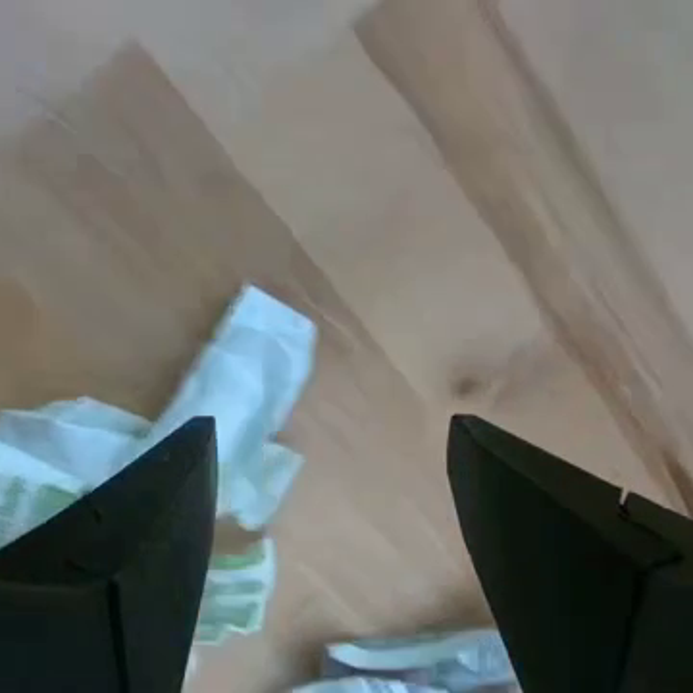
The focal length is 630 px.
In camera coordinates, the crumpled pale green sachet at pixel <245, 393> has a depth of 122 mm.
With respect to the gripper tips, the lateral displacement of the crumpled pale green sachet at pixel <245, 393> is 19 mm left.
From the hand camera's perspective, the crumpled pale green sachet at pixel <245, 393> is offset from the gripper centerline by 3 mm up.
